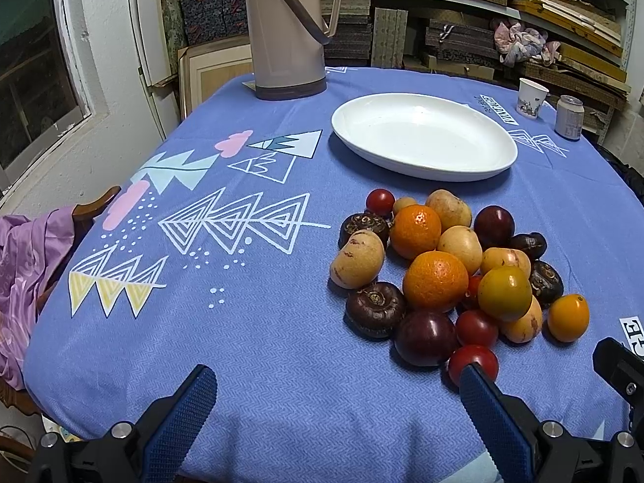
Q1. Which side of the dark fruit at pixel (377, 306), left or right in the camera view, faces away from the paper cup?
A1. left

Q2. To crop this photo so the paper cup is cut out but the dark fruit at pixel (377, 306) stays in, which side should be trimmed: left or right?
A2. right

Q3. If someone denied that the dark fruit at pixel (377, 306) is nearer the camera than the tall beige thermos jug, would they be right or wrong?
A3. wrong

